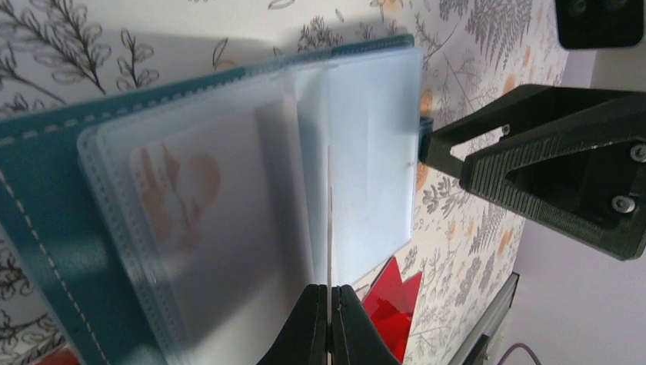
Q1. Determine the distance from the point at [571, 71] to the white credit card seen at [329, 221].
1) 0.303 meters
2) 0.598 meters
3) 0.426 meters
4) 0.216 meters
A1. 2

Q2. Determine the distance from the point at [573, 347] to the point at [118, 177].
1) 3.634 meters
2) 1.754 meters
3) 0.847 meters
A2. 3

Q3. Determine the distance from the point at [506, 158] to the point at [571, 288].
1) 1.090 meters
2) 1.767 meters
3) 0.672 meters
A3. 3

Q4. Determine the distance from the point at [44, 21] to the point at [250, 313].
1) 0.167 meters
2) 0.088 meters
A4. 2

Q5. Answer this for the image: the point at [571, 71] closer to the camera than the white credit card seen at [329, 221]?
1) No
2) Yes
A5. 1

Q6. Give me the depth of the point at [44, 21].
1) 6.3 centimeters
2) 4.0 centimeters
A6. 1

